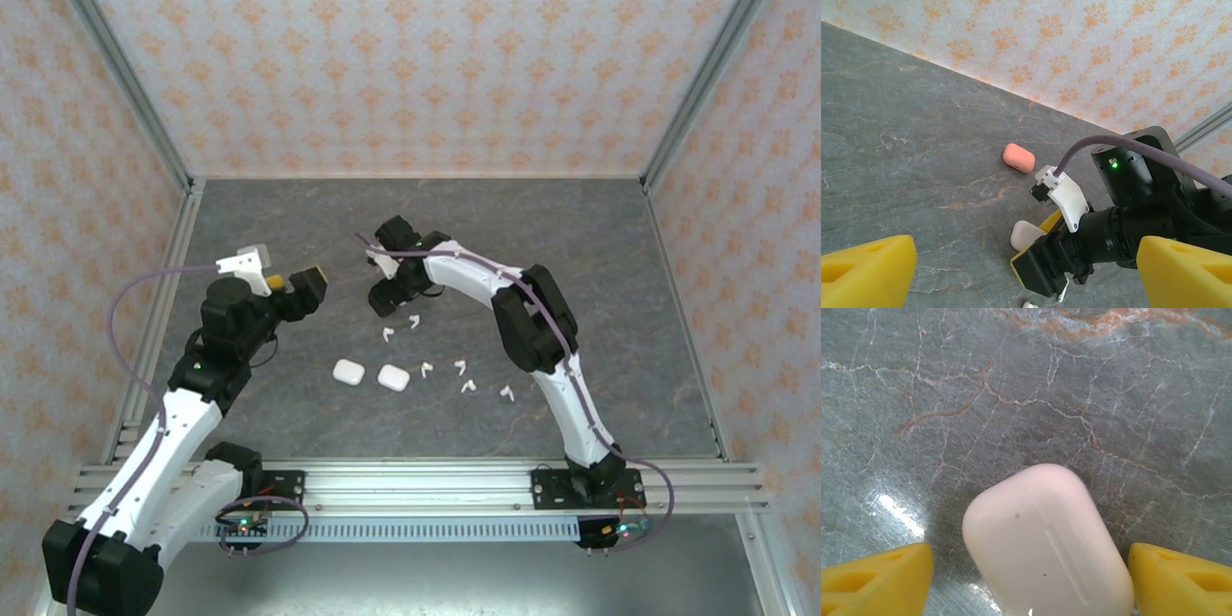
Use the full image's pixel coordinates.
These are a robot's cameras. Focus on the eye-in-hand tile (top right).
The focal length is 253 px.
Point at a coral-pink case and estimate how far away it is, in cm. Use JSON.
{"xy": [1019, 158], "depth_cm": 44.2}
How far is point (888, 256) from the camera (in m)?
0.077
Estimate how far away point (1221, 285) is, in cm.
6.1
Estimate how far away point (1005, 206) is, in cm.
39.2
